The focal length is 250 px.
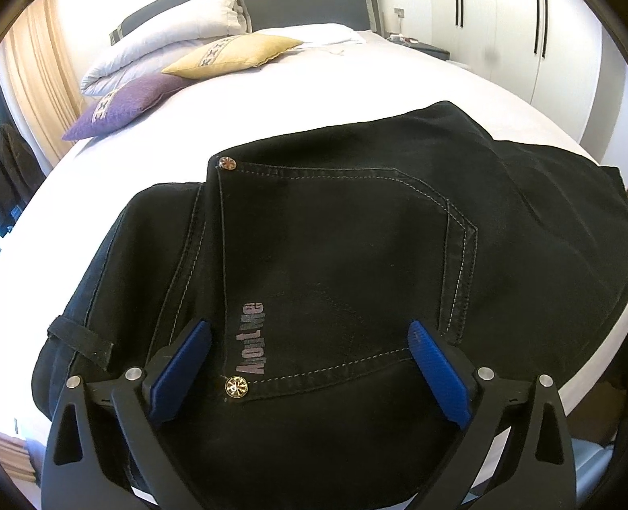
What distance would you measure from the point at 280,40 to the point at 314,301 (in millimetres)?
1035

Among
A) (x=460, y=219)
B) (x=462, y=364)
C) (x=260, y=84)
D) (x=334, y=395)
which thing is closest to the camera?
(x=462, y=364)

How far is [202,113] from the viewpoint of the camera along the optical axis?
1.355 ft

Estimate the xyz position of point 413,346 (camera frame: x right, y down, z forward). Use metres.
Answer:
(0.048, 0.043, 0.107)

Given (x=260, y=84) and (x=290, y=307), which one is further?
(x=260, y=84)

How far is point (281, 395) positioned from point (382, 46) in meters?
1.408

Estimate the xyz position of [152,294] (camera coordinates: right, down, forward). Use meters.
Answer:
(-0.093, 0.023, 0.121)

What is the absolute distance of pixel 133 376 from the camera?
6.2cm

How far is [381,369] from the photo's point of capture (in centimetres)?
10.8

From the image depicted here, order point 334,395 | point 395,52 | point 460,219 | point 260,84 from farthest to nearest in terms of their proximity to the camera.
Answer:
1. point 395,52
2. point 260,84
3. point 460,219
4. point 334,395

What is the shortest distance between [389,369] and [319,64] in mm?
784

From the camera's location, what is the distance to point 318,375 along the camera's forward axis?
0.107m

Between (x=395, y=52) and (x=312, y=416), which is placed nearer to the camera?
(x=312, y=416)

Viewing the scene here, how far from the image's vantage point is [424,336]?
9.8 centimetres

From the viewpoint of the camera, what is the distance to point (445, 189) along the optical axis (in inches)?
6.31

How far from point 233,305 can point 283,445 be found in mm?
75

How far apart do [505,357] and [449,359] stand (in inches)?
2.57

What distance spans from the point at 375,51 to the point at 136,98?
35.35 inches

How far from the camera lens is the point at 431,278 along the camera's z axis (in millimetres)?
131

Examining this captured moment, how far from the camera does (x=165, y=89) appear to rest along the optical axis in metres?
0.580

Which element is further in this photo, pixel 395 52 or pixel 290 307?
pixel 395 52

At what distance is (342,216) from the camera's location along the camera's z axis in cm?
15.0

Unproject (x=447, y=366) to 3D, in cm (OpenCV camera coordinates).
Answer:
(4.9, 4.0, 7.5)
